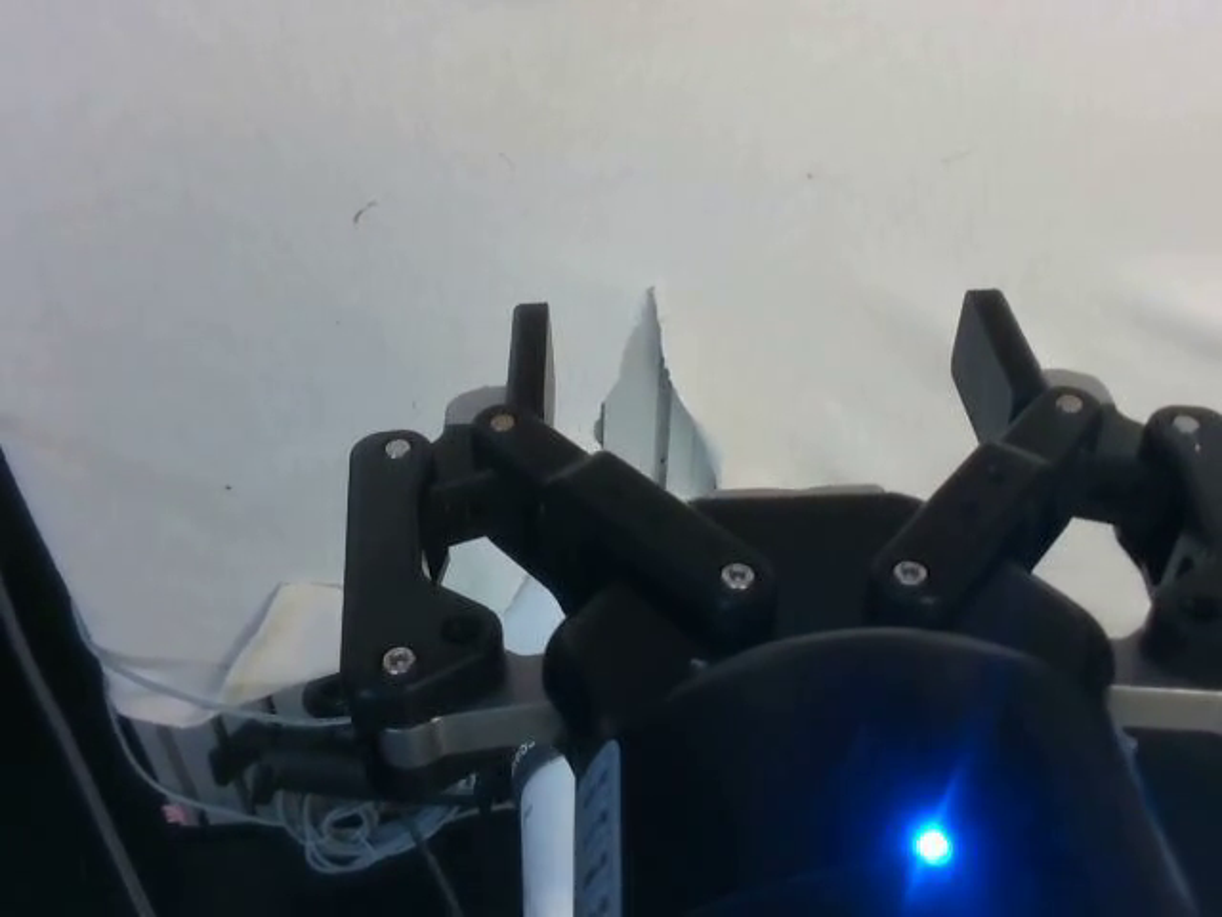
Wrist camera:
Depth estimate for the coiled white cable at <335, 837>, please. Approx. 37.3 inches
